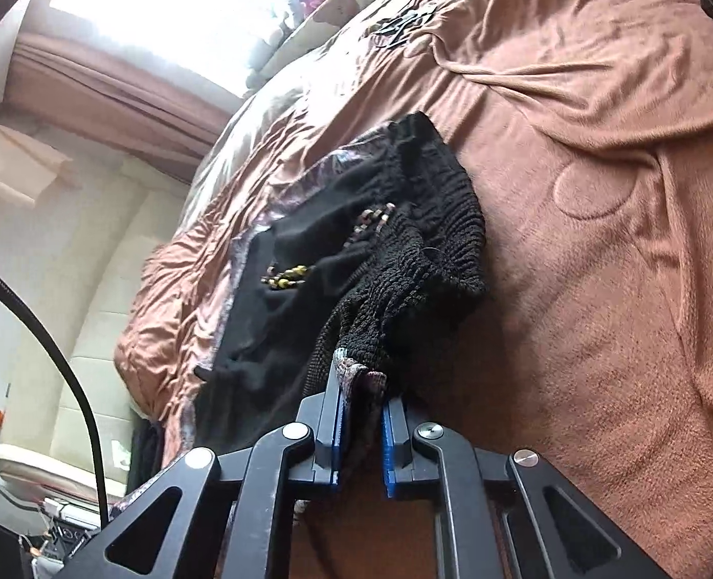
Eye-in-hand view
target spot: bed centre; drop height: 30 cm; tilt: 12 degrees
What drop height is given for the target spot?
The drop height given is 30 cm.
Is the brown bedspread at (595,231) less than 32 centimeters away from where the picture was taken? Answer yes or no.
Yes.
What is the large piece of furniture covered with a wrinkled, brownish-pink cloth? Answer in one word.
Bed
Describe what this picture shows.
A robotic gripper is holding the edge of a black knitted and fabric item with beads on it, lying on a bed with a wrinkled brownish-pink cover.
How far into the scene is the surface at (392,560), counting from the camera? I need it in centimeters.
13.7
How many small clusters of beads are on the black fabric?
There are two clusters of beads on the black fabric.
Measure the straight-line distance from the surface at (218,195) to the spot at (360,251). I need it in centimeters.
96.4
